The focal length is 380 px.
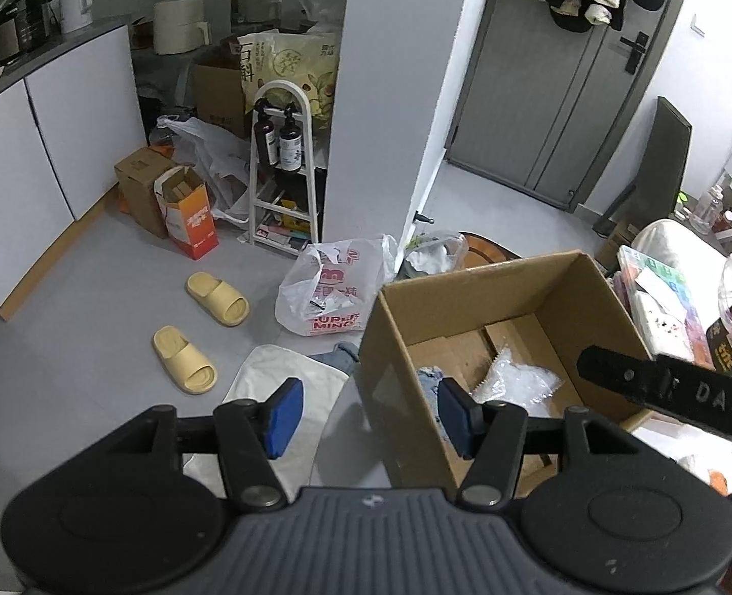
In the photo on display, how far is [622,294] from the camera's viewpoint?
0.378 metres

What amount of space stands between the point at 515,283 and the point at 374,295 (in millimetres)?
740

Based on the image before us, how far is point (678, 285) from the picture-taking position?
369mm

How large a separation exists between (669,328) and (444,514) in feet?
1.322

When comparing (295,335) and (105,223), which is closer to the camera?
(295,335)

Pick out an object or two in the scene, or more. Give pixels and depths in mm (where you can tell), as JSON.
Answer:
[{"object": "white towel", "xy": [318, 393]}, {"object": "blue cloth", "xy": [429, 380]}, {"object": "clear plastic packet", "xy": [515, 380]}, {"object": "cardboard box", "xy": [503, 342], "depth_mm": 334}, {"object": "white bench", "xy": [680, 434], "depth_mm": 305}]

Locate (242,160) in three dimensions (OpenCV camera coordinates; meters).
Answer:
(-0.404, -0.447, 1.129)

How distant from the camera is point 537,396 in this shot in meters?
0.276

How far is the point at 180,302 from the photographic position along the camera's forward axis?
1122 mm

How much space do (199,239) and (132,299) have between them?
0.316 metres

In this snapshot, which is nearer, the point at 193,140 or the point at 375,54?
the point at 375,54

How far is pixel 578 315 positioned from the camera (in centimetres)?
31.2

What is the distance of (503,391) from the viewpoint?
279 millimetres

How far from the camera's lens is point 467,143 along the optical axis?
1.740 metres

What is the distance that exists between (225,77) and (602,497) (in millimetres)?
1485

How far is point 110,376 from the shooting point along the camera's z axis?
936 millimetres

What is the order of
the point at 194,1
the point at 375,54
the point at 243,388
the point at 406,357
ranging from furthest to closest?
the point at 194,1
the point at 243,388
the point at 375,54
the point at 406,357

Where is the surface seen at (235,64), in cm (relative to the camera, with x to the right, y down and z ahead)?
(-51.1, -90.6, 120.0)
